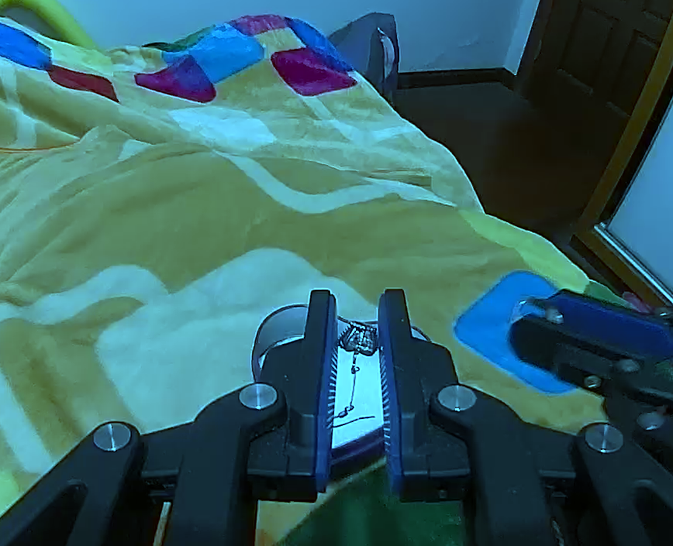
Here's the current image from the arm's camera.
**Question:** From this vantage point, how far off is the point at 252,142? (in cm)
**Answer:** about 57.0 cm

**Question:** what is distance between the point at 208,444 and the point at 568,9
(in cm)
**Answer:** about 216.1 cm

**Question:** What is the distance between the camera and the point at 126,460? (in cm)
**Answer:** about 6.9 cm

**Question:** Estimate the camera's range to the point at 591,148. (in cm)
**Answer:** about 175.9 cm

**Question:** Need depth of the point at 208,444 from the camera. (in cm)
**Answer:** about 7.4 cm

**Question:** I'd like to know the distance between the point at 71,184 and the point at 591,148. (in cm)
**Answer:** about 197.8 cm

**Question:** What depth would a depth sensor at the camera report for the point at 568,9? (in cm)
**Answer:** about 162.3 cm

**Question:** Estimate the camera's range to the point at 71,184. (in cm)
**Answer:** about 32.0 cm

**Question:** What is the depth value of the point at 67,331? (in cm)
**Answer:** about 26.0 cm

